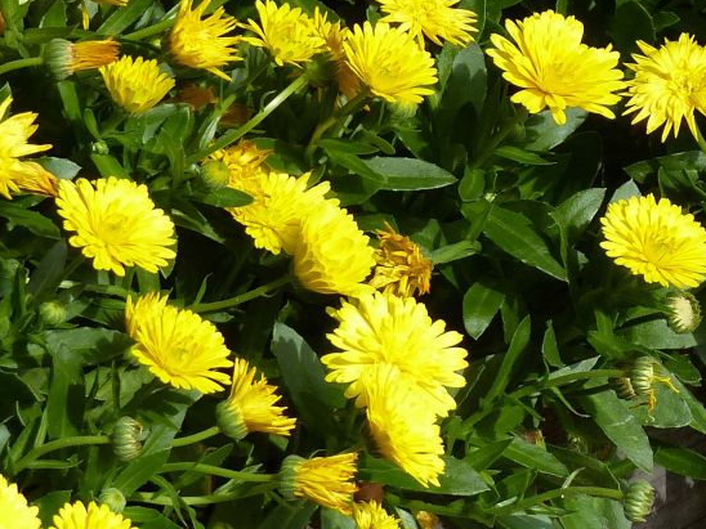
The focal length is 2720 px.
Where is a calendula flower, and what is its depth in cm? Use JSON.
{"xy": [394, 350], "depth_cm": 100.7}
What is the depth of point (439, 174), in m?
1.082
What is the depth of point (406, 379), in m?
1.004
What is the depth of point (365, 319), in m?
1.016
